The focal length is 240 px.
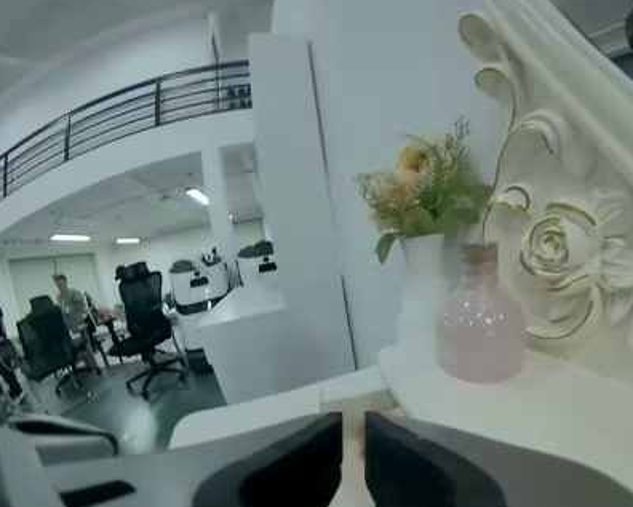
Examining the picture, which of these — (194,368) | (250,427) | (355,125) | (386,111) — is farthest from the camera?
(194,368)

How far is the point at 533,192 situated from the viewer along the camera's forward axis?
0.151 metres

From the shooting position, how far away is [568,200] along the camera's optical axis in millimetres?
119

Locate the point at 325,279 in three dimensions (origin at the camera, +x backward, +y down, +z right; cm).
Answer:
(-93.4, 9.8, 3.3)

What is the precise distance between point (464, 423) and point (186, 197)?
14.990 feet

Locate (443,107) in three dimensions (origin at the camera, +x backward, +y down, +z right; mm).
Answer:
(-282, -204, 162)

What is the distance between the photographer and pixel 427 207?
257mm

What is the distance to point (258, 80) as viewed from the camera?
2.916ft

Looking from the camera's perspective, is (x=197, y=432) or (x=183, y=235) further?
(x=183, y=235)

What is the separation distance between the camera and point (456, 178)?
0.252 meters

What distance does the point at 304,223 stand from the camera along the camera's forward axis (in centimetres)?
92.2

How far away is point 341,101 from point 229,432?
0.810m

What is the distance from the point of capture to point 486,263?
0.501 feet

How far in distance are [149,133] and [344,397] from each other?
3.812 meters

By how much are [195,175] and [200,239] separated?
3.543 feet

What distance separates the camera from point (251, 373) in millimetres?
896

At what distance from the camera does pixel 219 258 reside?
2311mm

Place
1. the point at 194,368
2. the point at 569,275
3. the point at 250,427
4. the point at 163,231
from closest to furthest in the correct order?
1. the point at 569,275
2. the point at 250,427
3. the point at 194,368
4. the point at 163,231

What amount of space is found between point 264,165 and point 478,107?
0.789m

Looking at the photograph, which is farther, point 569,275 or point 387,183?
point 387,183

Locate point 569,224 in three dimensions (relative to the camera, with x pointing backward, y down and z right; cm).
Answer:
(-11.4, -2.9, 17.0)

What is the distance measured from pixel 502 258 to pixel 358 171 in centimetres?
50.3

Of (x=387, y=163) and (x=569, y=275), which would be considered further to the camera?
(x=387, y=163)
